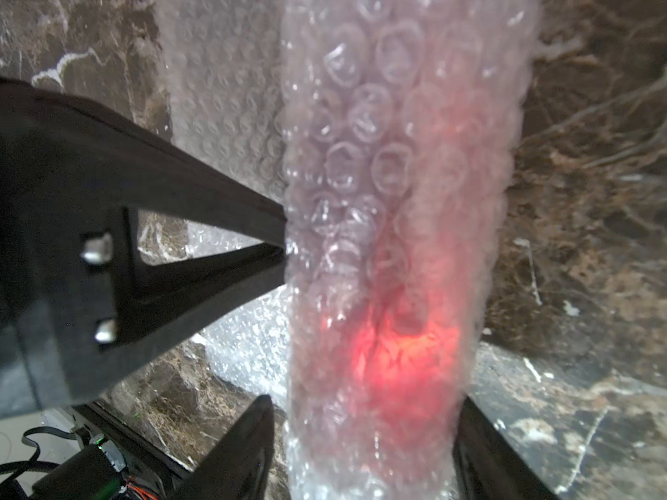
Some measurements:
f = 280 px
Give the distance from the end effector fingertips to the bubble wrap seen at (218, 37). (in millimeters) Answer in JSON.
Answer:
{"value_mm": 165}
